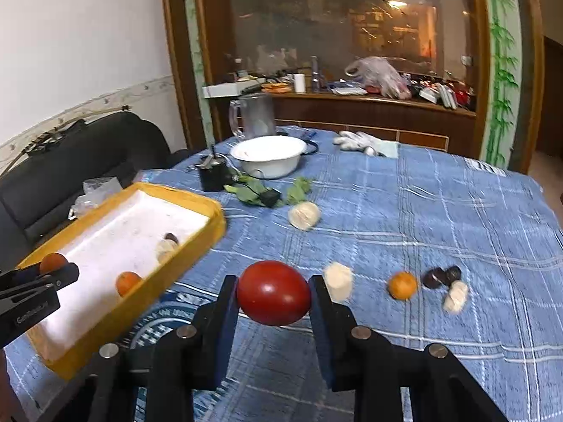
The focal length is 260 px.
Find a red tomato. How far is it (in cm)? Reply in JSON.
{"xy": [274, 299], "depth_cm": 10.0}
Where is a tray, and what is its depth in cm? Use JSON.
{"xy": [216, 216], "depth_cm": 35.1}
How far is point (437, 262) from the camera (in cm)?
28.1
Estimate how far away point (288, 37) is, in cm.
103.2
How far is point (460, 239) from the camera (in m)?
0.308
